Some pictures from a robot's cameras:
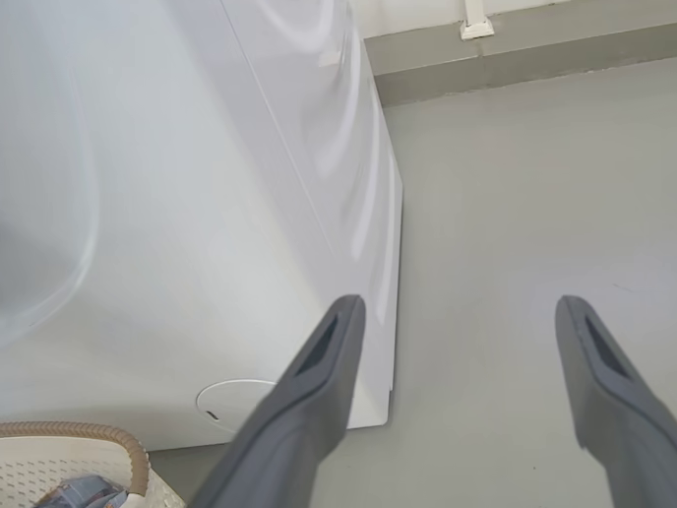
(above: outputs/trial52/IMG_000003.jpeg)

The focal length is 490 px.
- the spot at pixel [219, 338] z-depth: 15.3 in
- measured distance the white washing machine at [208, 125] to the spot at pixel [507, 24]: 35.4 in
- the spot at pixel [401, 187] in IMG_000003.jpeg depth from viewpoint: 28.5 in
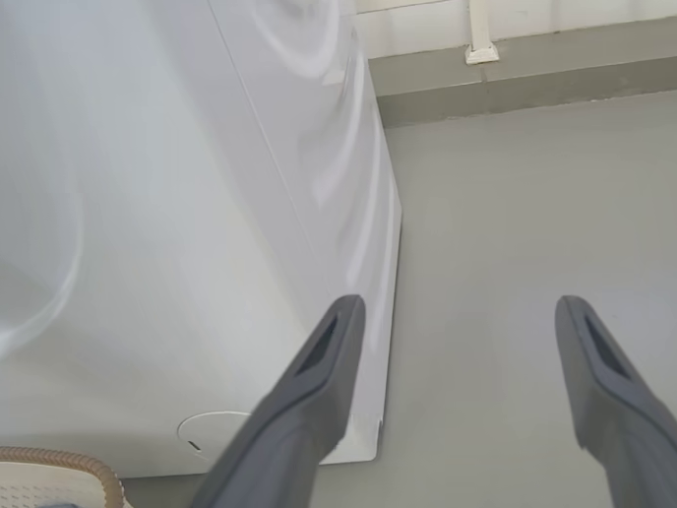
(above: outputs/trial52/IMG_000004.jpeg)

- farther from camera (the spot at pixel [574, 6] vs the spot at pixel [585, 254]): The spot at pixel [574, 6]
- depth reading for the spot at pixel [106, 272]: 12.4 in
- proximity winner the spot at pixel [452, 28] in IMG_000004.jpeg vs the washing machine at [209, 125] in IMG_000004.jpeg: The washing machine at [209, 125] in IMG_000004.jpeg
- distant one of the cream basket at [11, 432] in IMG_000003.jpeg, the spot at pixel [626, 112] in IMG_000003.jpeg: The spot at pixel [626, 112] in IMG_000003.jpeg
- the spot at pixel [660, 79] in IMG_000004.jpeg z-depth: 31.2 in
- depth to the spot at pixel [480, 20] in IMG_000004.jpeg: 34.2 in
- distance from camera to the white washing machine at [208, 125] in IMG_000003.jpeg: 10.1 in
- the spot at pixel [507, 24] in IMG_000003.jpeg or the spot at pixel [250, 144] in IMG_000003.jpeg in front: The spot at pixel [250, 144] in IMG_000003.jpeg
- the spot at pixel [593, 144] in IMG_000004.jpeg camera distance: 29.0 in
